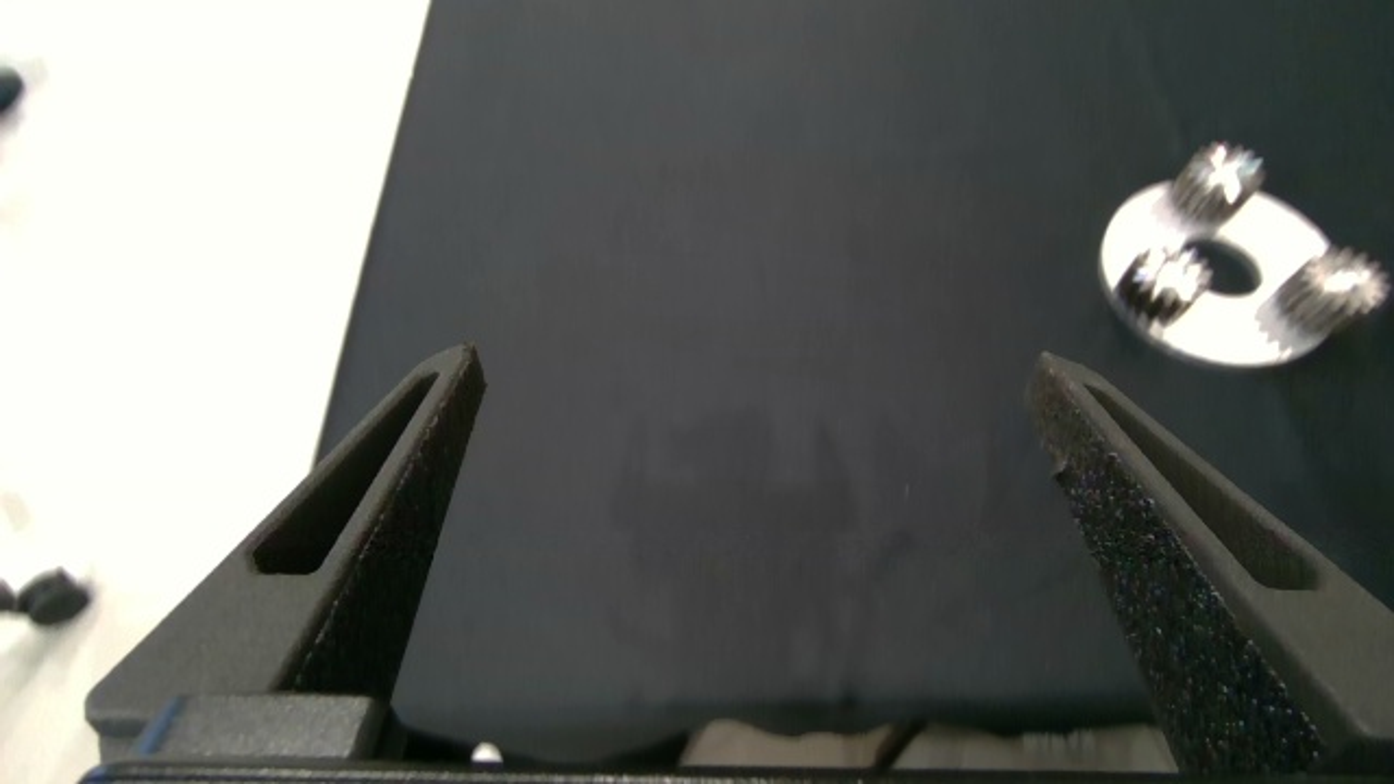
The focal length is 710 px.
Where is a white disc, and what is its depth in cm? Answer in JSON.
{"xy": [1220, 305], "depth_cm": 44.5}
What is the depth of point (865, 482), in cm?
41.2
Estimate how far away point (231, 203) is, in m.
0.559
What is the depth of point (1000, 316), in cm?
45.6
